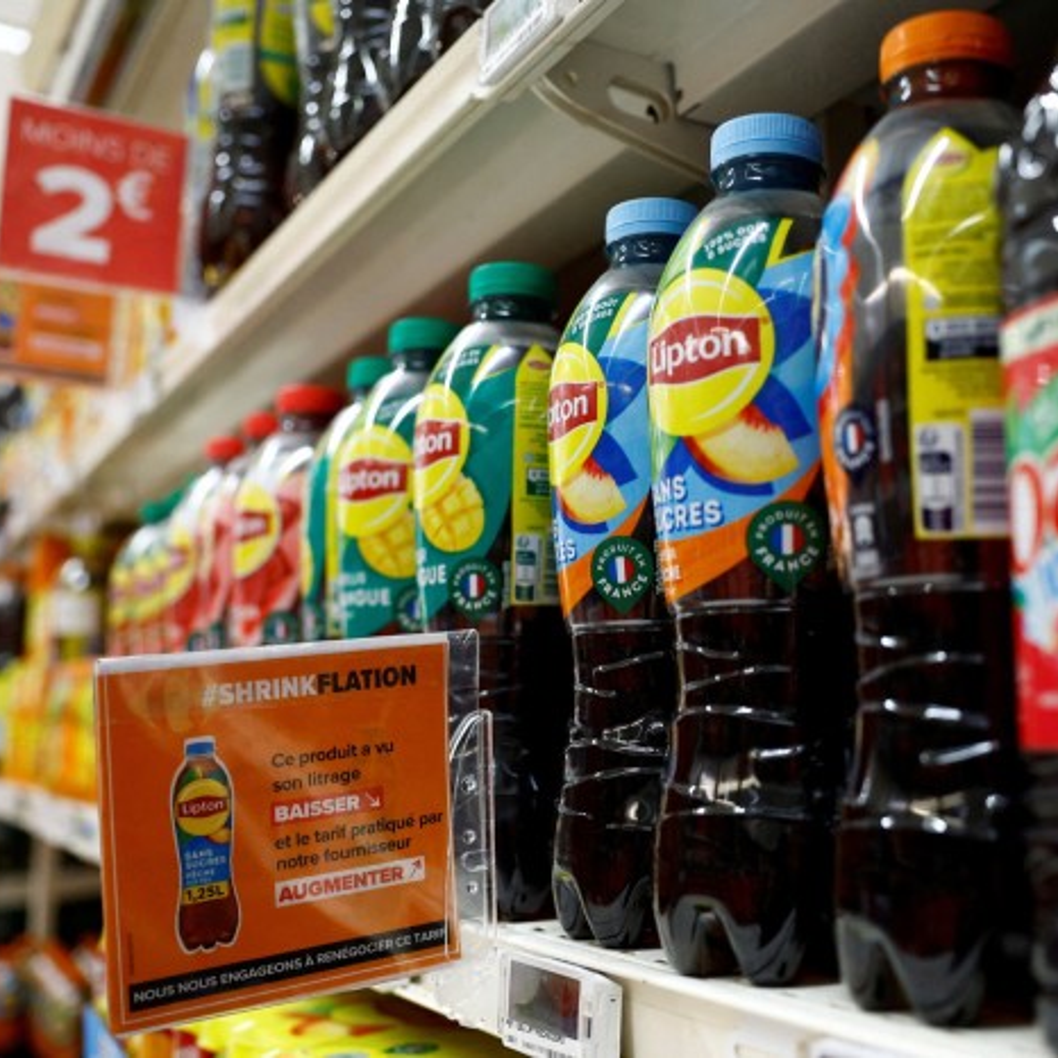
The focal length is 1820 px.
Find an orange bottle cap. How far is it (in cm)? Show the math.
Position in the image: (943, 42)
Edge pixels: (879, 51), (1009, 32)
Apparent span = √((1009 − 879)² + (51 − 32)²) = 131 px
Real span ≈ 4.1 cm
Distance = focal length × real span ÷ apparent span = 1820 × 4.1 ÷ 131 = 57.0 cm
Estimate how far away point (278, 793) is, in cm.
63.9
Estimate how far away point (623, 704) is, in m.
0.679
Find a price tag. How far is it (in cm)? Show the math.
Position in the image: (273, 823)
Edge pixels: (110, 1018), (441, 636)
Apparent span = √((441 − 110)² + (1018 − 636)²) = 505 px
Real span ≈ 17.6 cm
Distance = focal length × real span ÷ apparent span = 1820 × 17.6 ÷ 505 = 63.4 cm
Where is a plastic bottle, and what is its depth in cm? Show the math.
Position in the image: (927, 536)
Edge pixels: (920, 19), (934, 1020)
Apparent span = √((934 − 920)² + (1020 − 19)²) = 1001 px
Real span ≈ 29.3 cm
Distance = focal length × real span ÷ apparent span = 1820 × 29.3 ÷ 1001 = 53.3 cm
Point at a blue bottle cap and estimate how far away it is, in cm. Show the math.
Position in the image: (766, 137)
Edge pixels: (714, 139), (820, 137)
Apparent span = √((820 − 714)² + (139 − 137)²) = 106 px
Real span ≈ 3.8 cm
Distance = focal length × real span ÷ apparent span = 1820 × 3.8 ÷ 106 = 65.2 cm
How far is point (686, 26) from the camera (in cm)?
68.4
